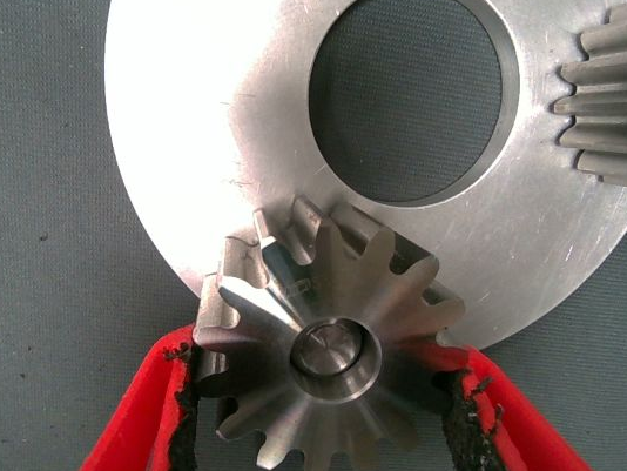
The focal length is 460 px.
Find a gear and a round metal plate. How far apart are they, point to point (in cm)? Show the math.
Gear: pixel (319, 322), depth ≈ 7.8 cm
Round metal plate: pixel (215, 32), depth ≈ 9.5 cm
Offset across the image ≈ 6.0 cm
Depth offset = 9.5 − 7.8 = 1.7 cm
Straight-line distance = √(offset across the image² + depth offset²) = √(6.0² + 1.7²) = 6.2 cm
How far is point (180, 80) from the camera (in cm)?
9.7
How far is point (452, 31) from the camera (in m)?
0.107
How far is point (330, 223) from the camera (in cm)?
7.9
